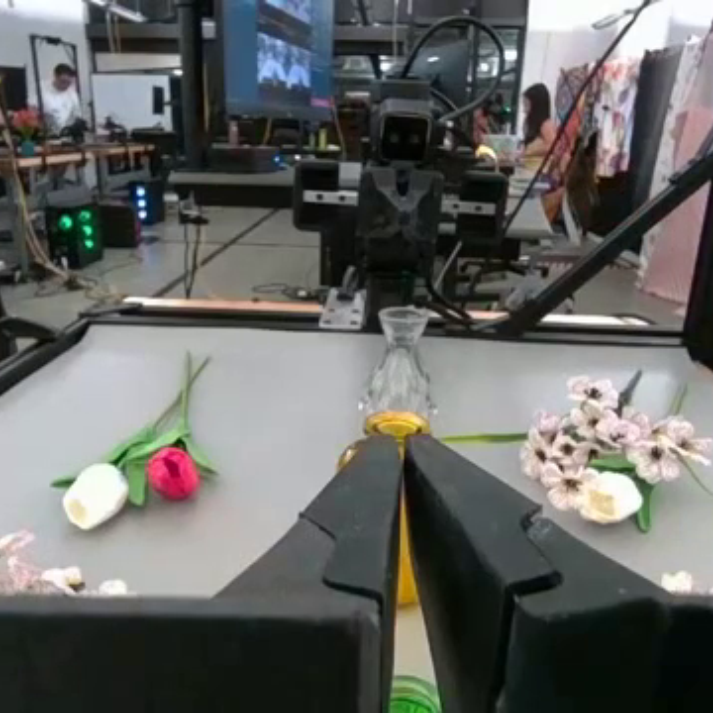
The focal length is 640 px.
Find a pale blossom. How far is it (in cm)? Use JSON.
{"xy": [609, 494], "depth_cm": 40.2}
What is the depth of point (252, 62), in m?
1.369
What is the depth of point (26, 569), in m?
0.313
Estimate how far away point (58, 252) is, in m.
4.540
